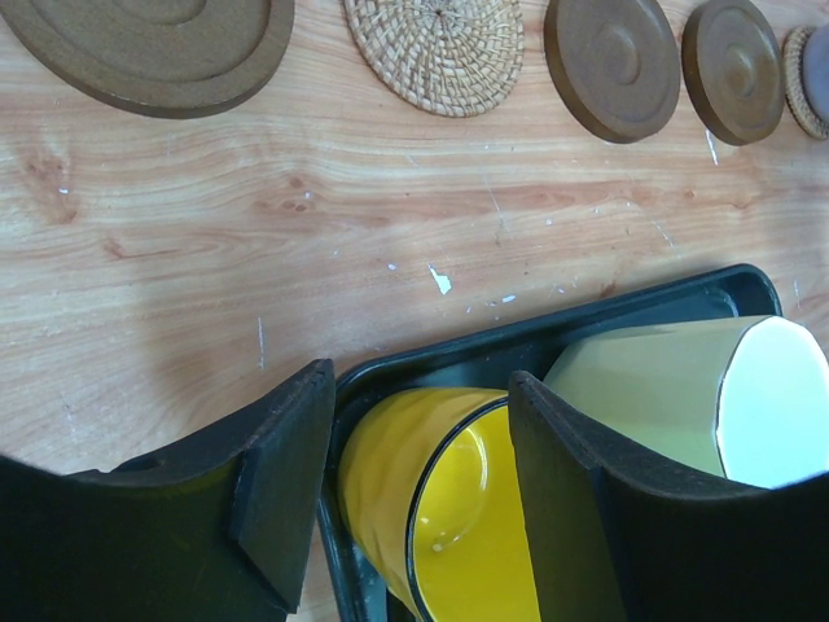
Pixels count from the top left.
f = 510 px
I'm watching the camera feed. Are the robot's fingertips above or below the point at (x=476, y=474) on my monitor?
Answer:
Above.
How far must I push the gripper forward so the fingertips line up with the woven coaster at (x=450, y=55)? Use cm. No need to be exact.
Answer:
19 cm.
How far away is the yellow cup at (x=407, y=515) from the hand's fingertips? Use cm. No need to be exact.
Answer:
4 cm.
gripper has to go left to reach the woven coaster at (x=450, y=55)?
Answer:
No.
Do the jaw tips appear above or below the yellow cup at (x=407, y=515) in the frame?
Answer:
Above.
